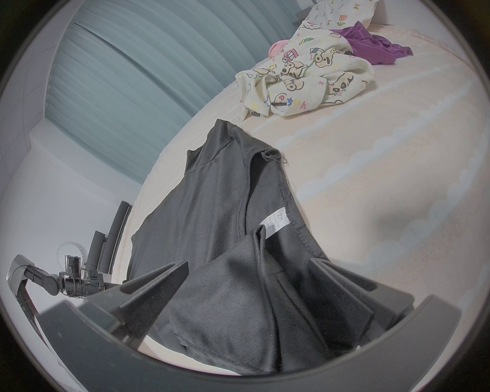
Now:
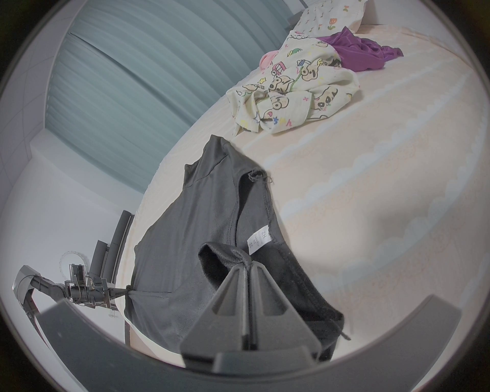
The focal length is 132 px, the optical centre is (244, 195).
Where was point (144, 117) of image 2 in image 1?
[146, 106]
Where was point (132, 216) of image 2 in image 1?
[131, 206]
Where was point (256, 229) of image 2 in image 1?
[270, 212]
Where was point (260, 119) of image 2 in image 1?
[271, 103]
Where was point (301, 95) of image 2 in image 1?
[315, 79]
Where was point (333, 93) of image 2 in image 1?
[349, 79]
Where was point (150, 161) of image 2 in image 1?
[150, 151]
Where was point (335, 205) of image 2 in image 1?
[357, 186]
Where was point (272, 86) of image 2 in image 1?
[284, 70]
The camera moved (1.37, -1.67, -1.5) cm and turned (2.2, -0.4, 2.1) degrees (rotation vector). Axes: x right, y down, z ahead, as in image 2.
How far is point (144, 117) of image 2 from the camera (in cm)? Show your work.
Same point in image 1: (146, 106)
Lens distortion: too large to triangulate
Depth: about 120.3 cm
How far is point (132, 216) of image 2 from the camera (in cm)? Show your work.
Same point in image 1: (131, 206)
Lens distortion: too large to triangulate
Depth: about 182.5 cm
